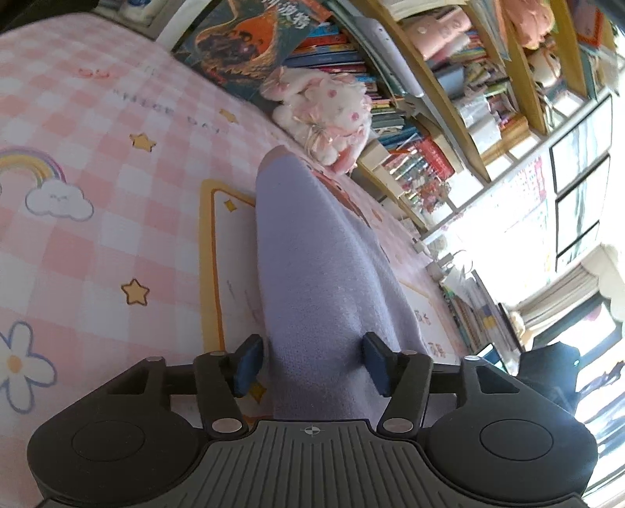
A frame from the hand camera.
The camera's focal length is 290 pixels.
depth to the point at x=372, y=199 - 73.9 cm
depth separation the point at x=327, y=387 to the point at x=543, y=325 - 268.3 cm
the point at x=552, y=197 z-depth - 140.7 cm
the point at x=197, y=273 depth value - 17.2 cm
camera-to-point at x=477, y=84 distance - 53.4 cm
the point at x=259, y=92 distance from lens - 46.8 cm
